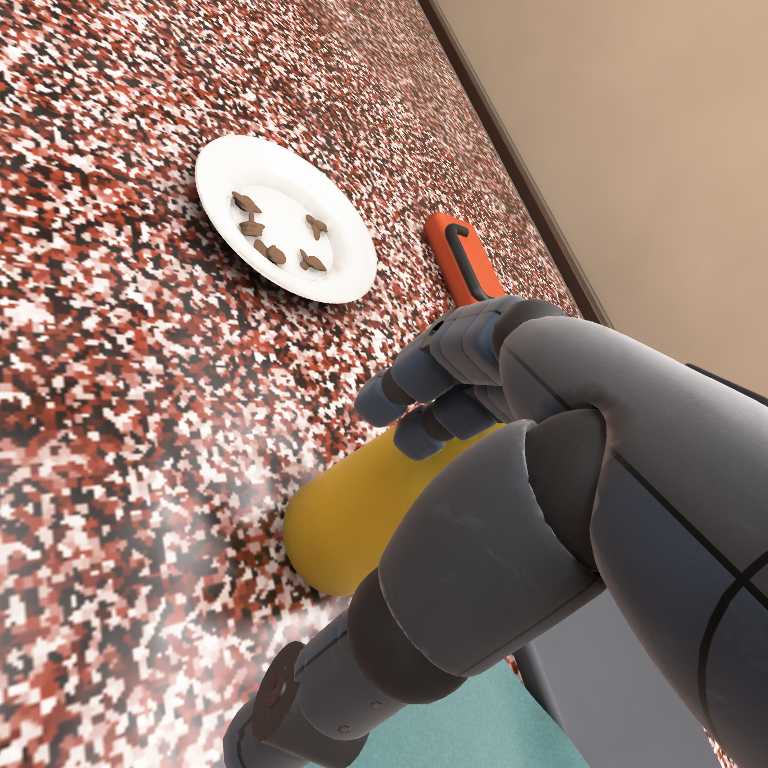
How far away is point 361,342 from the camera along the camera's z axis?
39.6 cm

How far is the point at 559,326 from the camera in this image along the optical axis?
97 millimetres

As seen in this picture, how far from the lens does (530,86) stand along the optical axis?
3.372ft

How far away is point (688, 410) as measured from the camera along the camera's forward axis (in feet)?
0.20

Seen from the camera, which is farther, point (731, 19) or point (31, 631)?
point (731, 19)

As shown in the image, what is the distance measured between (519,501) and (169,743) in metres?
0.21

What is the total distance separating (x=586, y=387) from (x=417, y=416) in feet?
0.35

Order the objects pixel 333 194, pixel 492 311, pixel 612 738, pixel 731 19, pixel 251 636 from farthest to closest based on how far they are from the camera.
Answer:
pixel 731 19 → pixel 333 194 → pixel 612 738 → pixel 251 636 → pixel 492 311

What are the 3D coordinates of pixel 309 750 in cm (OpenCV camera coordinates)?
(-1.3, 6.6, 9.4)

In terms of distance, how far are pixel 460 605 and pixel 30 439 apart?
22.0 cm

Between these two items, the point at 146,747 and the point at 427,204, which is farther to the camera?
the point at 427,204

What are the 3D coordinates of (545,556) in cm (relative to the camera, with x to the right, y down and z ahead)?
(2.1, 2.3, 6.8)

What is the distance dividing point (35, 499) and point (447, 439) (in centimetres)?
17.1

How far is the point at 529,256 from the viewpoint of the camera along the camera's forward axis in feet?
2.36

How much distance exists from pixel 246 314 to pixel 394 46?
647 mm

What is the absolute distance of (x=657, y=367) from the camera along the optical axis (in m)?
0.07

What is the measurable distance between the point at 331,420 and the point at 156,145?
22.4cm

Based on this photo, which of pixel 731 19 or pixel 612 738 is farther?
pixel 731 19

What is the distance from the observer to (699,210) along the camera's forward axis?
31.73 inches

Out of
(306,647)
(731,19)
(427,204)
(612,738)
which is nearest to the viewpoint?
(306,647)

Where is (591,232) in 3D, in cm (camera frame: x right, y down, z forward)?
(37.2, -27.1, 92.9)

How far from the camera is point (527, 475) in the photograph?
7.1 centimetres

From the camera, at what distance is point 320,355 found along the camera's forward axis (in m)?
0.36
